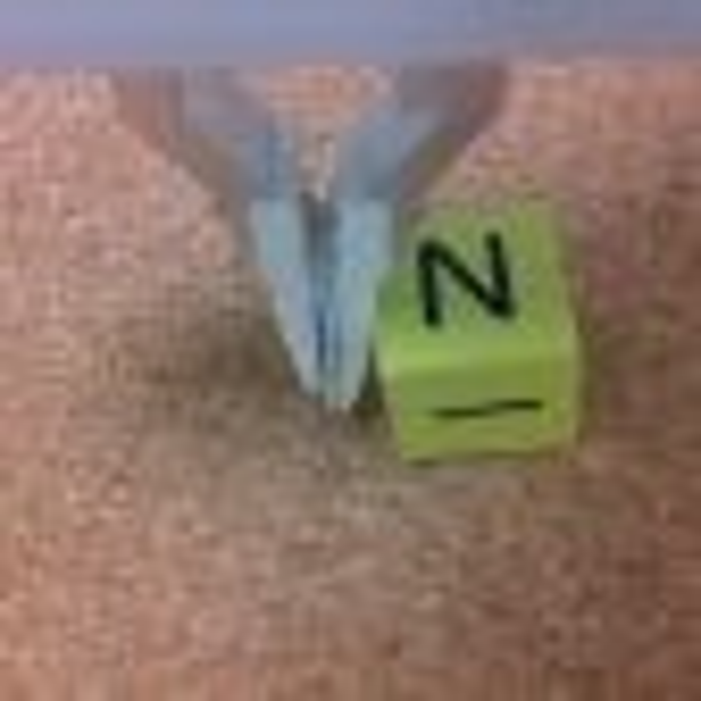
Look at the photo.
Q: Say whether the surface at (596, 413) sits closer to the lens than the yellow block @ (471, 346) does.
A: yes
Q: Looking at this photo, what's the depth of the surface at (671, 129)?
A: 21.1 cm
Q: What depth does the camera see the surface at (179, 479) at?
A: 19.0 cm
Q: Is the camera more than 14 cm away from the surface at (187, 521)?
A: yes
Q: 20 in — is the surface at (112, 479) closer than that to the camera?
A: yes
